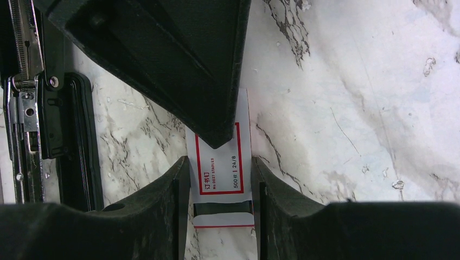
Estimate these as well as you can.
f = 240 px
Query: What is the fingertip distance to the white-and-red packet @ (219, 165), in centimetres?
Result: 0.4 centimetres.
